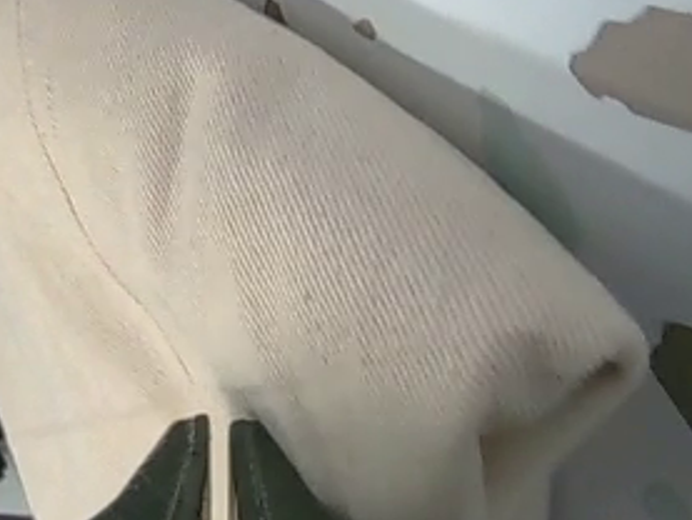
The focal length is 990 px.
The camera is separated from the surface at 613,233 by 11 centimeters.
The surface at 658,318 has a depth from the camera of 11 centimeters.
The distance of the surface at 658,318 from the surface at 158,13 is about 9 centimeters.
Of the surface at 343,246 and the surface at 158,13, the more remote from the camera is the surface at 158,13.
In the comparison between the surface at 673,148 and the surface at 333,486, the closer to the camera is the surface at 673,148.
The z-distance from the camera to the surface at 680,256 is 10 centimeters.
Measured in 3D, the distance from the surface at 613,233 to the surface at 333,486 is 4 centimeters.
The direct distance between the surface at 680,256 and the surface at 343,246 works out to 4 centimeters.
